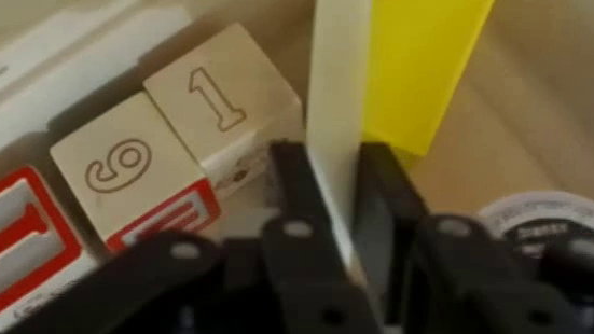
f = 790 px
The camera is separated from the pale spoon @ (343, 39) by 16.3 cm.
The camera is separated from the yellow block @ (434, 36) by 19.6 cm.
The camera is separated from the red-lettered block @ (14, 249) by 18.2 cm.
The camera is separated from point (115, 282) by 11.1 cm.
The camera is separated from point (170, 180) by 18.1 cm.
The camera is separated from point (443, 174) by 23.4 cm.
